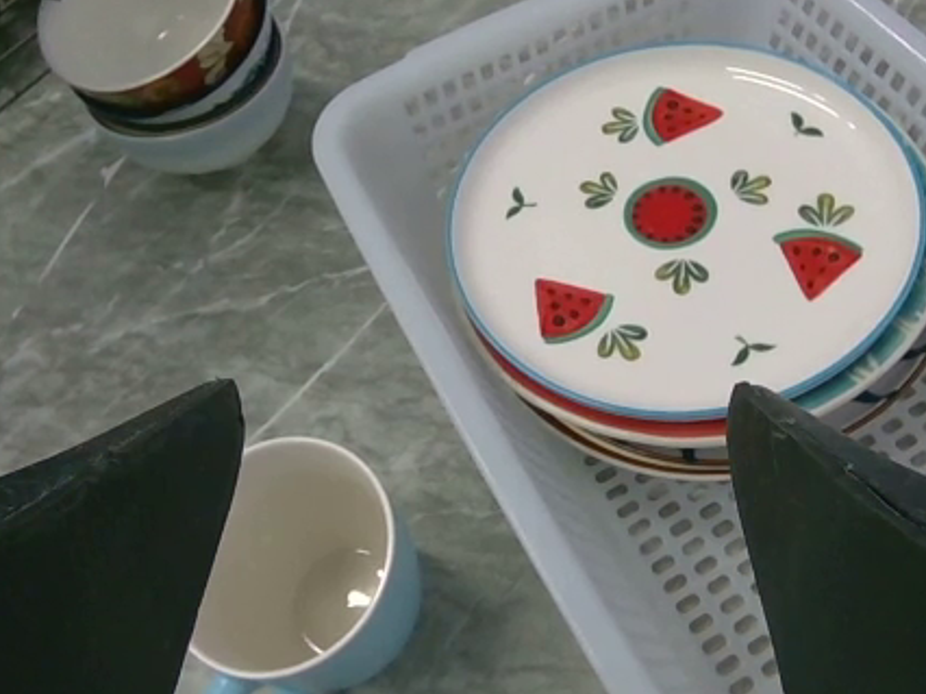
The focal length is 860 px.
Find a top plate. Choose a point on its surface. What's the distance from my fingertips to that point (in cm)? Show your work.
Where the fingertips would meet: at (478, 404), depth ≈ 14.9 cm
Top plate: at (690, 220), depth ≈ 38.4 cm
Ahead = object depth − fingertip depth = 38.4 − 14.9 = 23.5 cm
Right of the fingertips ≈ 8.6 cm
Down from the fingertips ≈ -5.3 cm
Straight-line distance = √(ahead² + right² + down²) = √(23.5² + 8.6² + (-5.3)²) = 25.6 cm
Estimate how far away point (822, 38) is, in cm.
41.9
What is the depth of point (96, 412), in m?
0.446
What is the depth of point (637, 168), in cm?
40.6
